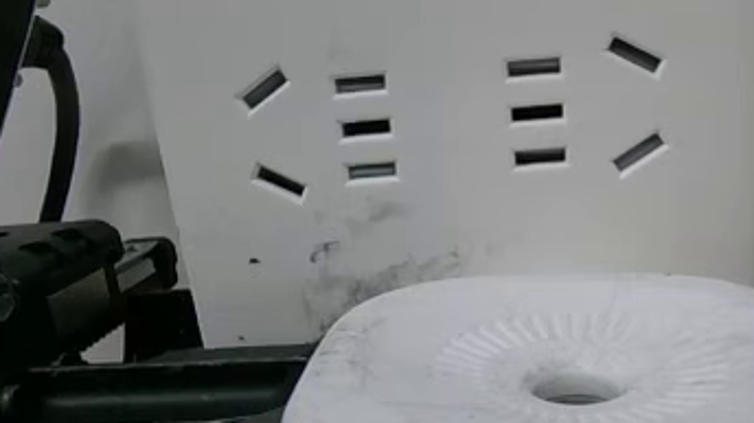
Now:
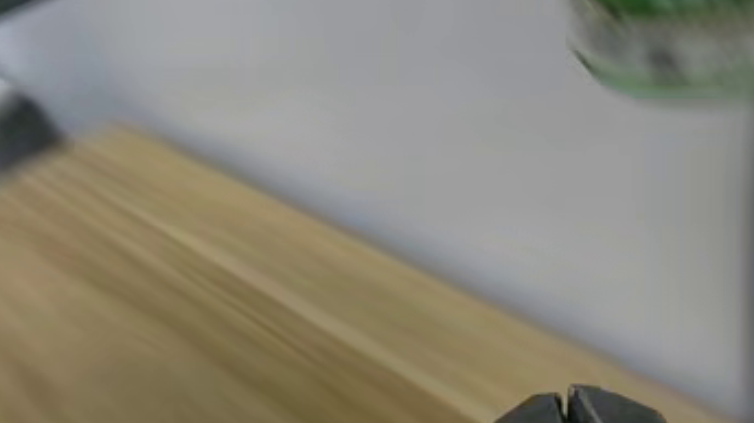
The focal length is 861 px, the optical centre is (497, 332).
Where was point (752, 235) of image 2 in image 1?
out of view
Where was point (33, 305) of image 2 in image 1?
out of view
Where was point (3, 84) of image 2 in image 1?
out of view
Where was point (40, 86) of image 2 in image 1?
out of view
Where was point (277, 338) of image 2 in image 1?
out of view
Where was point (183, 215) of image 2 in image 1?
out of view
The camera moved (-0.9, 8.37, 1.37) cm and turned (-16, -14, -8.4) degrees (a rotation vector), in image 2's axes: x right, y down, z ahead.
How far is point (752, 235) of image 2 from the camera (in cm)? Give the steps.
In image 1: out of view, so can't triangulate
Depth by eye ≈ 26.7 cm
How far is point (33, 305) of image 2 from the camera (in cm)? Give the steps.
In image 1: out of view, so can't triangulate
Depth by eye ≈ 44.2 cm
